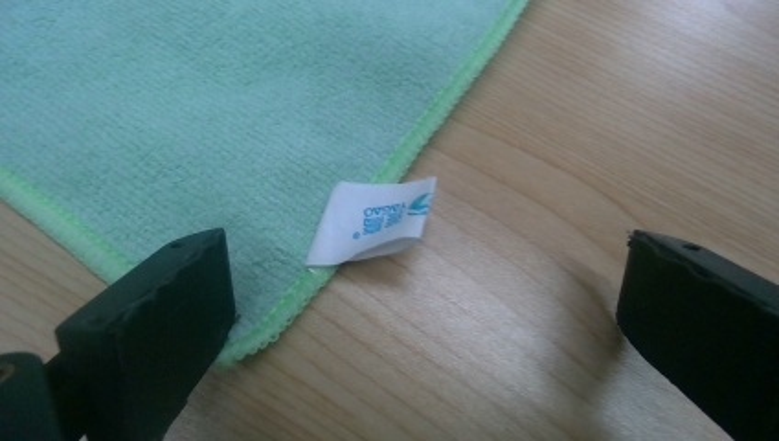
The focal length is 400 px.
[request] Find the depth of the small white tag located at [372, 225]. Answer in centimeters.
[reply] Depth: 10.3 centimeters.
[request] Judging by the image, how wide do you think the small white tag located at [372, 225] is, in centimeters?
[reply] Looks like 2.8 centimeters.
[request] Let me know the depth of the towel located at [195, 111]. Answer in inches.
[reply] The depth is 4.8 inches.
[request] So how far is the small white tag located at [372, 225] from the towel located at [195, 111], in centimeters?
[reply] It's about 6.7 centimeters.
